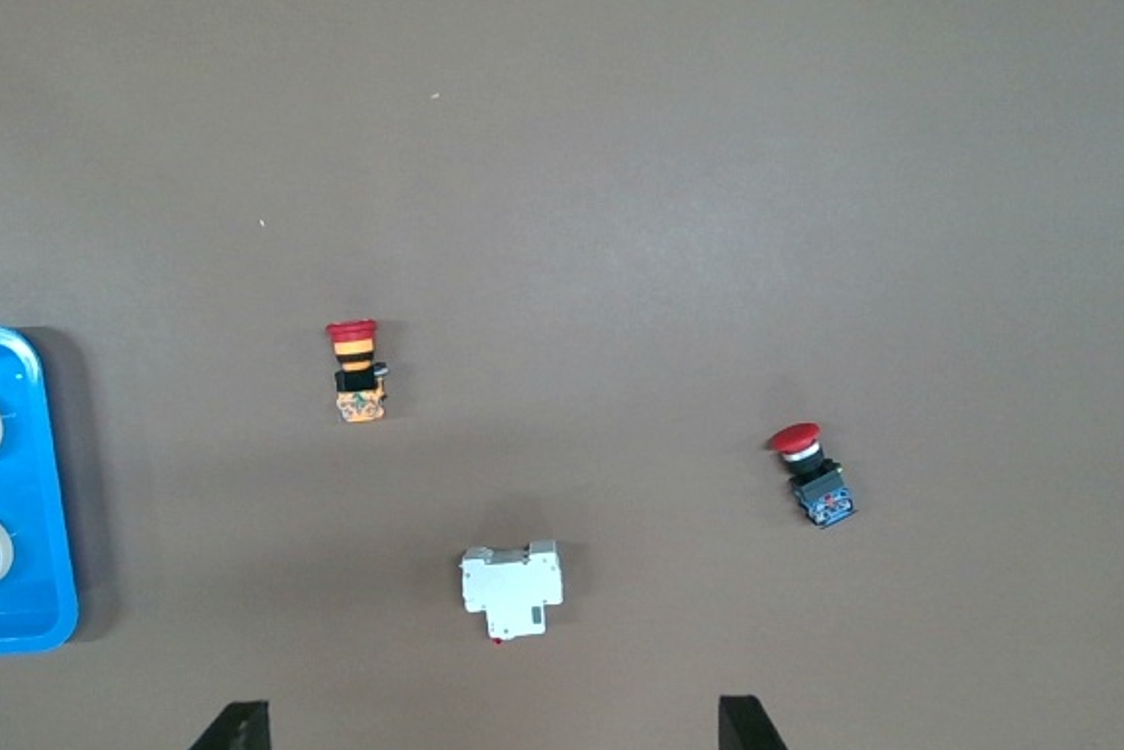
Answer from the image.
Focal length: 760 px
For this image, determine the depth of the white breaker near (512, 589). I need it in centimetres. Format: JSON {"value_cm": 59.7}
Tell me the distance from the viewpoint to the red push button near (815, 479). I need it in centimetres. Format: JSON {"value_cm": 59.0}
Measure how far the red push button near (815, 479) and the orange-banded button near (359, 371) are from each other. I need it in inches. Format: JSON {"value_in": 14.2}
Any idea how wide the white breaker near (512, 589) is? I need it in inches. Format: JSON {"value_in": 3.0}
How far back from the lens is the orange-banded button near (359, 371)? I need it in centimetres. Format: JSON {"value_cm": 58.3}
